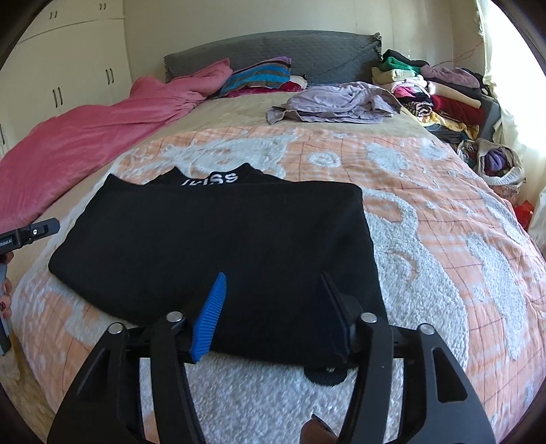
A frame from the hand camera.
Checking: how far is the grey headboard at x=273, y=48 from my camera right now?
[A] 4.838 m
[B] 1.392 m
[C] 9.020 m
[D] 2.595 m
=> [B]
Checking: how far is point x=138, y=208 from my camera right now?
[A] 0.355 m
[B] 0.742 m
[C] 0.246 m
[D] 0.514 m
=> [C]
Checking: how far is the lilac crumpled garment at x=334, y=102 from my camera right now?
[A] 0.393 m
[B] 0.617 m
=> [B]
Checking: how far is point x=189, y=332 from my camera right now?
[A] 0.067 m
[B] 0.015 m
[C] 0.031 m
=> [A]
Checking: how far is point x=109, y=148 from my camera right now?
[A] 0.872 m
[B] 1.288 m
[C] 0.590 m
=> [C]
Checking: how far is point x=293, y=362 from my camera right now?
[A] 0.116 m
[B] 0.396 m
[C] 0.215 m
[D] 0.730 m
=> [A]
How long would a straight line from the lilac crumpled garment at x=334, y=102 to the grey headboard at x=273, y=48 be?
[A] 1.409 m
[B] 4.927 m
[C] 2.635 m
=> [A]
